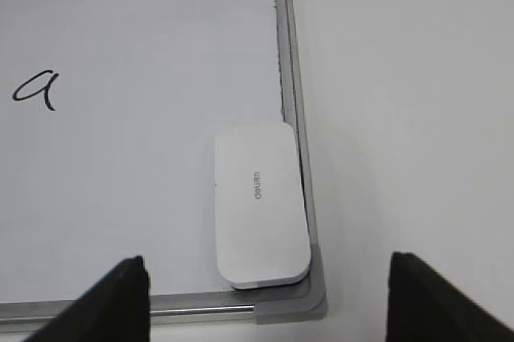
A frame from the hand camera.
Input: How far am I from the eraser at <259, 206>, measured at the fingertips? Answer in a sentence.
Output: I'd put it at 0.243 meters.
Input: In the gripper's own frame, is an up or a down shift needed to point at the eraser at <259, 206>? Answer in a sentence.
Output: Go down.
